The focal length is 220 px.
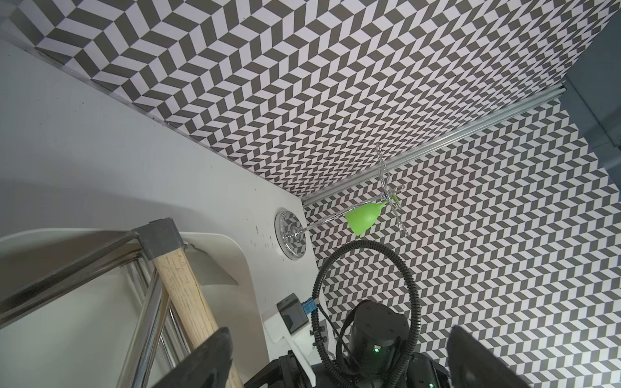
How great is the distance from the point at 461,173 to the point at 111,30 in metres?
0.899

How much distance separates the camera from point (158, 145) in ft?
1.272

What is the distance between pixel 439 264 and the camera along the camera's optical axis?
2.469 ft

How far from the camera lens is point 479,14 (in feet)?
1.324

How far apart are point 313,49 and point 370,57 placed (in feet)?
0.391

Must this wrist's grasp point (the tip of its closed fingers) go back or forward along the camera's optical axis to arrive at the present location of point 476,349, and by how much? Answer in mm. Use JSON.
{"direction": "back", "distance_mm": 20}

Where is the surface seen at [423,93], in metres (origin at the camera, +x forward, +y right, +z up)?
(0.561, 0.251, 0.275)

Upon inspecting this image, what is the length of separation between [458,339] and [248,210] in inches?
21.88

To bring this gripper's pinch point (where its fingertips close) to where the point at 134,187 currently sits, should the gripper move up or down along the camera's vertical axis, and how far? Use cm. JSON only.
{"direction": "up", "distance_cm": 7.8}

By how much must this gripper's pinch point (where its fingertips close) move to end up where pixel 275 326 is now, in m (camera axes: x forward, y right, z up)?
(0.155, -0.060, -0.079)

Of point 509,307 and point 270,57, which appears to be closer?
point 270,57

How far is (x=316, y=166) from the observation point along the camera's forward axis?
0.754 metres

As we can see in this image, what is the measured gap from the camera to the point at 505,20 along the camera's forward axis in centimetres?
42.9

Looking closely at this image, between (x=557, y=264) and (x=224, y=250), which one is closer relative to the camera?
(x=224, y=250)

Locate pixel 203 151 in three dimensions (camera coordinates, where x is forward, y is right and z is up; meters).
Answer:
(0.479, -0.272, 0.114)

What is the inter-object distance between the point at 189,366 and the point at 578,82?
1022 millimetres

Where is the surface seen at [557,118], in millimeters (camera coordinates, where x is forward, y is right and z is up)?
(682, 723, 265)

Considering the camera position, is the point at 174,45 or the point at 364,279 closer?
the point at 174,45

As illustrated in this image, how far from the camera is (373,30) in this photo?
0.378m

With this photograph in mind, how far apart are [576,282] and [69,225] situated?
1068 mm

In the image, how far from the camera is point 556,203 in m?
0.651

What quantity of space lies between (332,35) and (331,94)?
0.122m

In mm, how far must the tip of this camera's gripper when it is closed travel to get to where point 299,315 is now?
181

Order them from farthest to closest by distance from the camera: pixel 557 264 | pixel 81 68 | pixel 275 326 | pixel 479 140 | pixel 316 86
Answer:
pixel 479 140
pixel 557 264
pixel 316 86
pixel 81 68
pixel 275 326

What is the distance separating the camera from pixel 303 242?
78.1 centimetres

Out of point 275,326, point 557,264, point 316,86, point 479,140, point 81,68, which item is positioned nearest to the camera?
point 275,326

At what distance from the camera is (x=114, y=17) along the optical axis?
26.9 cm
